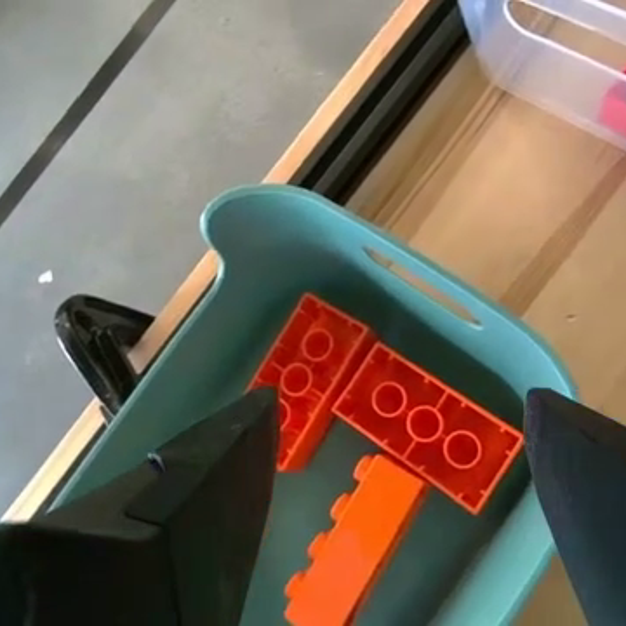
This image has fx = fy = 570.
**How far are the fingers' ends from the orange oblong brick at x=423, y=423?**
11 centimeters

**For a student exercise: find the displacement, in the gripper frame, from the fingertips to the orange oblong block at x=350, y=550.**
left 1 centimeter; down 9 centimeters; forward 6 centimeters

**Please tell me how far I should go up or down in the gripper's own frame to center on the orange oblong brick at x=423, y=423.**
down 5 centimeters

